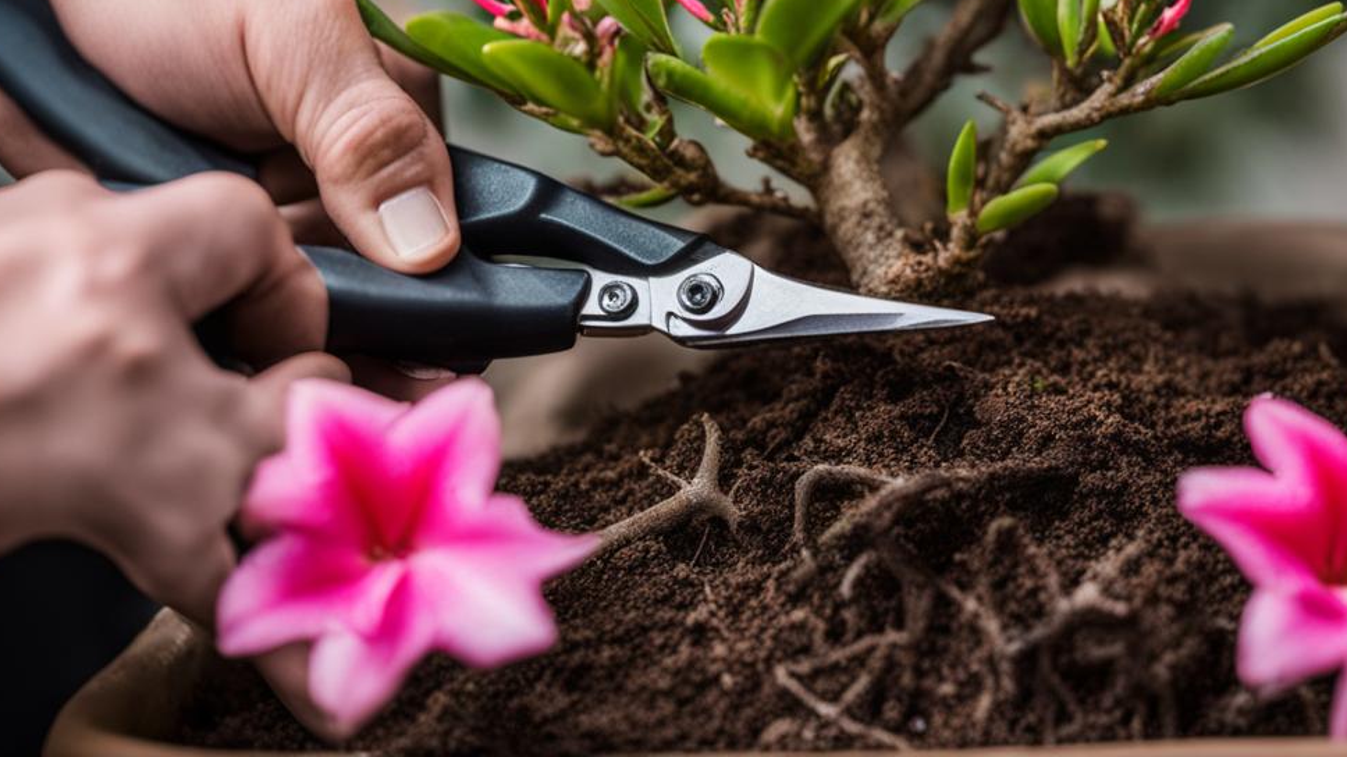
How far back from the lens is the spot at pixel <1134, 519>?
Approx. 34.3 cm
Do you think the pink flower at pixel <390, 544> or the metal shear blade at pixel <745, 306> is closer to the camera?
The pink flower
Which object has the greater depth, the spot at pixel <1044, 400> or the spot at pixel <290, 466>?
The spot at pixel <1044, 400>
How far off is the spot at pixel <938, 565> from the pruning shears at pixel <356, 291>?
Approx. 11.4 cm
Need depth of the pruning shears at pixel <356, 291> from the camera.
Approx. 34.9 cm
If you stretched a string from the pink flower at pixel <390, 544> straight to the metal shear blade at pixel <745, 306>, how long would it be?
Approx. 8.9 cm
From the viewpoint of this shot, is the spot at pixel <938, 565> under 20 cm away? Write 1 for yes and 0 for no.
0
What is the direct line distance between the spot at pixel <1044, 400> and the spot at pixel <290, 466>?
Approx. 14.2 cm
